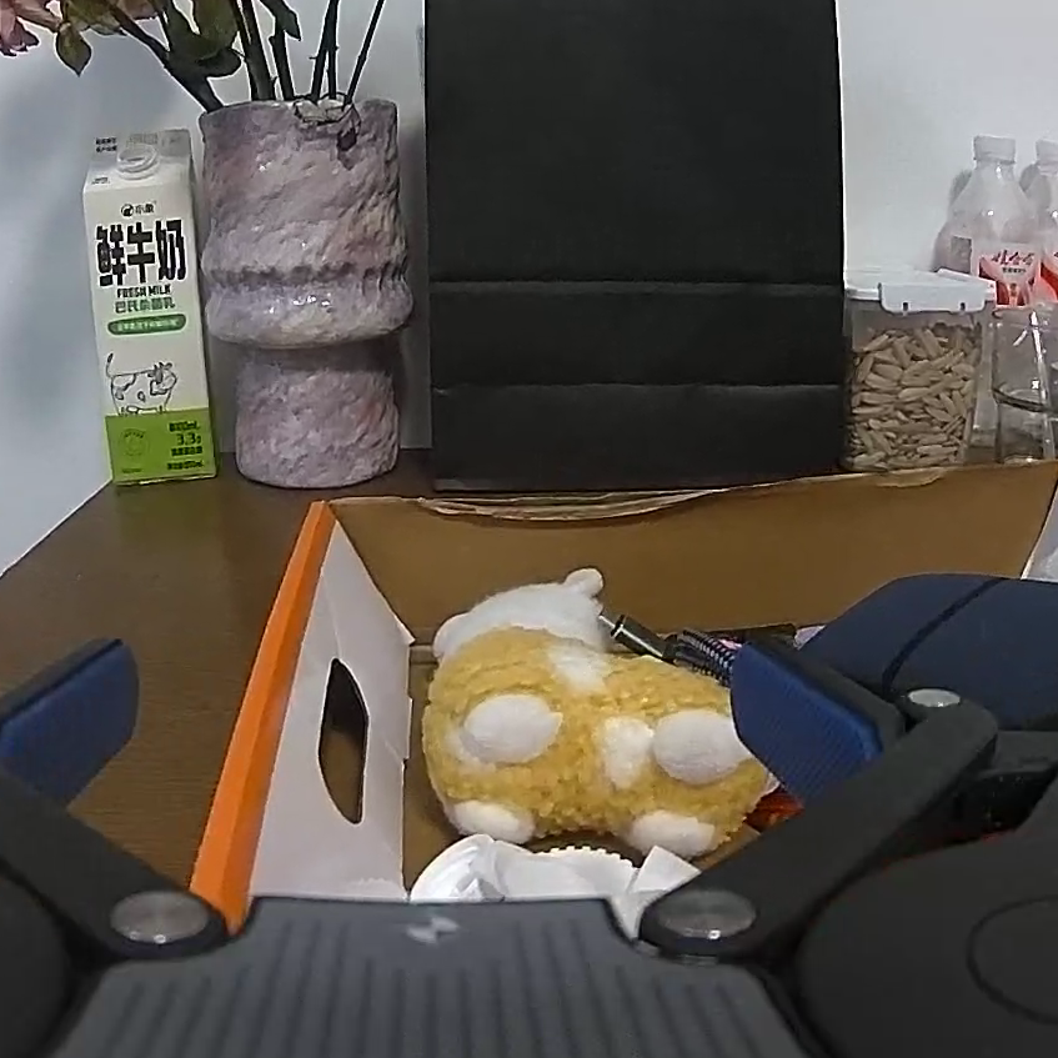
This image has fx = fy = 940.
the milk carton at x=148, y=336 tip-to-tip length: 23.1 cm
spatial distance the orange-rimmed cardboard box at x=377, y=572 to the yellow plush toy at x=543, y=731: 13.4 cm
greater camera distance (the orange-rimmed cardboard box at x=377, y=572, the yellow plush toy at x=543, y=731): the orange-rimmed cardboard box
